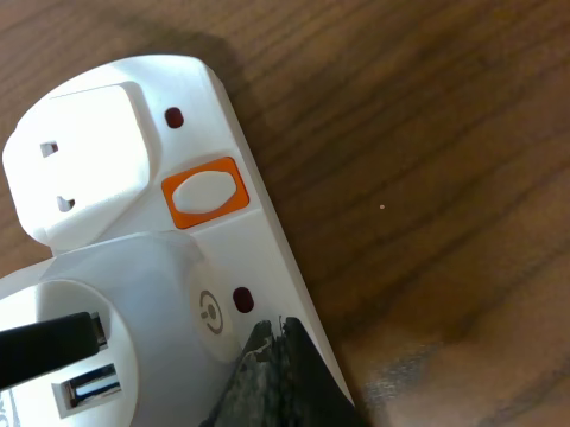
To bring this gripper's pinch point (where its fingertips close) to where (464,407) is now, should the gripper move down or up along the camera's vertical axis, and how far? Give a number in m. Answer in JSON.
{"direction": "down", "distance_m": 0.021}

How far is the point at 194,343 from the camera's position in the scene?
0.244 feet

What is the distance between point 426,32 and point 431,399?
11.0cm

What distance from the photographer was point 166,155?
108mm

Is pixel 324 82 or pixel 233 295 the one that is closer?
pixel 233 295

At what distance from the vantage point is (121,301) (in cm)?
7.2

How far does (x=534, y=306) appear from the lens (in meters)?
0.11

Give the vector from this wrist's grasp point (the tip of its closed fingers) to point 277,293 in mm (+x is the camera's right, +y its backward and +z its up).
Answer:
(4, -11, 12)

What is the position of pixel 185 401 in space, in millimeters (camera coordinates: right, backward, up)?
(-19, -73, -36)

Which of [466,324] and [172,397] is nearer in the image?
[172,397]

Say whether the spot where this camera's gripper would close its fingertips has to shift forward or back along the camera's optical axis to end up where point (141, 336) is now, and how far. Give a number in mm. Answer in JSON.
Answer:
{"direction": "back", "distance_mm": 24}

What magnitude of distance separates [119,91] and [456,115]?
0.323 ft

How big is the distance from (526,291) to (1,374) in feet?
0.40

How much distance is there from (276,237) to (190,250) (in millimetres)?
31

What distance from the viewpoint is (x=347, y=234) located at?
12.1 centimetres

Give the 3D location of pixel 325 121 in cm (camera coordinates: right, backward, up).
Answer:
(1.3, -12.5, 3.0)

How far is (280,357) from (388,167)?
0.07m

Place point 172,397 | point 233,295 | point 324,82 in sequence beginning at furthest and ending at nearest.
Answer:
point 324,82, point 233,295, point 172,397

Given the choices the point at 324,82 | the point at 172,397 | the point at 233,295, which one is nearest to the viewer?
the point at 172,397

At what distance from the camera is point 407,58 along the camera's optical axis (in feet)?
0.40

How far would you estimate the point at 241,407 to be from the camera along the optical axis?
5.8 cm

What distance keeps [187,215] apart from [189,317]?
0.04 metres

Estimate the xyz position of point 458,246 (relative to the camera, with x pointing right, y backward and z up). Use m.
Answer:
(0.050, -0.114, -0.009)

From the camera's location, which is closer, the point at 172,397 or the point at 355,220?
the point at 172,397

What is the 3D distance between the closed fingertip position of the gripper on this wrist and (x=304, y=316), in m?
0.02

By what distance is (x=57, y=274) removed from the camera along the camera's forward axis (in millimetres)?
76

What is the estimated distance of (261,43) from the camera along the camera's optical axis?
13.1cm
